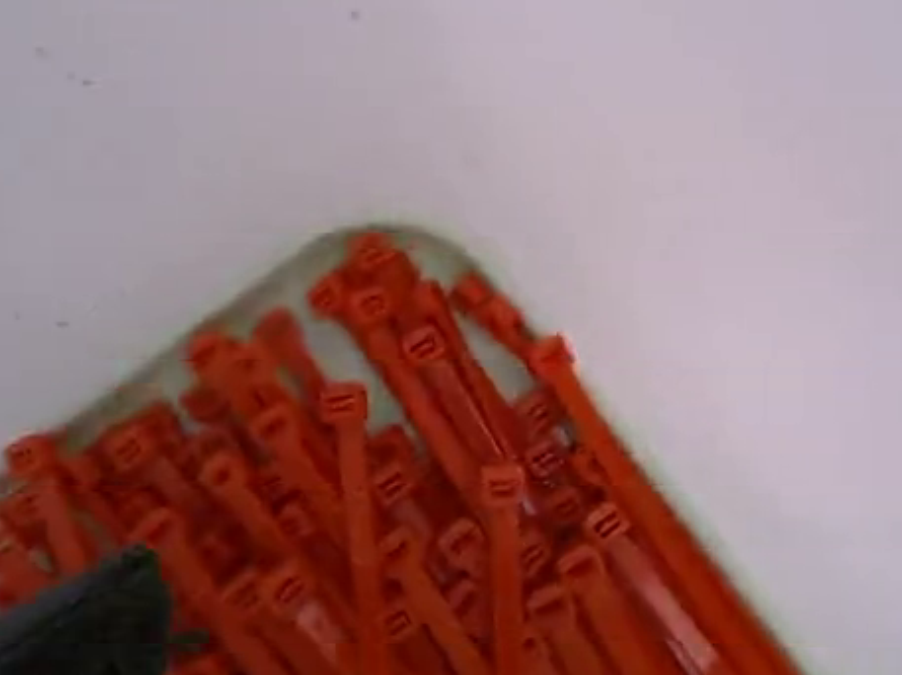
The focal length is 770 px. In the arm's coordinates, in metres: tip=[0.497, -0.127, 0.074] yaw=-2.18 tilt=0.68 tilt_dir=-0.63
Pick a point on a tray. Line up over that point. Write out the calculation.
Tray: at (316, 247)
Going straight down, the gripper lands at: (539, 538)
Gap right in the image ≈ -0.053 m
Gap up in the image ≈ 0.067 m
Image right, in the arm's axes = (cos(yaw), sin(yaw)) = (cos(-2.18), sin(-2.18)) = (-0.572, -0.820)
Image up, in the arm's axes = (-sin(yaw), cos(yaw)) = (0.820, -0.572)
Move = gap right × image right + gap up × image up = -0.053 × (-0.572, -0.820) + 0.067 × (0.820, -0.572) = (0.085, 0.005) m
New position = tip + move = (0.497, -0.127) + (0.085, 0.005) = (0.582, -0.122) m
Distance to move = √(0.085² + 0.005²) = 0.085 m
Lined up before the move (within 0.02 m)? 0.085 ≥ 0.02, so no
